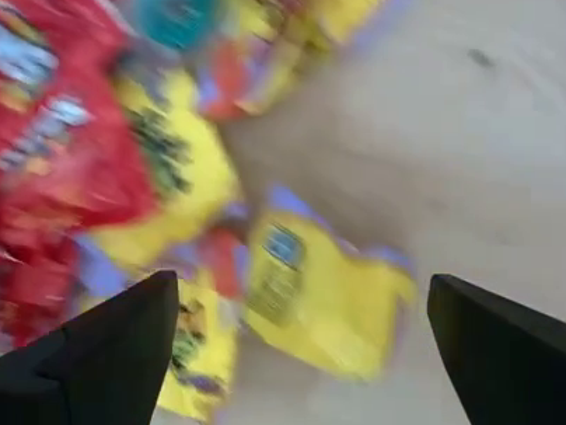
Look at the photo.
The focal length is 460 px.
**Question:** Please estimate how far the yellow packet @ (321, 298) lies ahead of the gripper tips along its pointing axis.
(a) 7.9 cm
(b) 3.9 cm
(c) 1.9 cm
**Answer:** (b) 3.9 cm

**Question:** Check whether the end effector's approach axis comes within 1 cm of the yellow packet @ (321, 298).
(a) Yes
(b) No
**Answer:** (b) No

